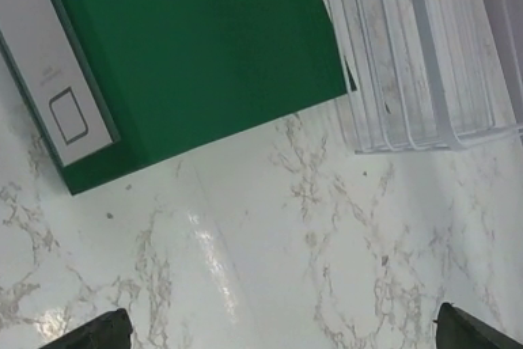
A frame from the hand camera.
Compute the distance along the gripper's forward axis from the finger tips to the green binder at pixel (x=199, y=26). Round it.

Moving straight along its axis, the tool tip reaches the level of the green binder at pixel (x=199, y=26) after 22 cm.

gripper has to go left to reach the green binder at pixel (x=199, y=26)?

yes

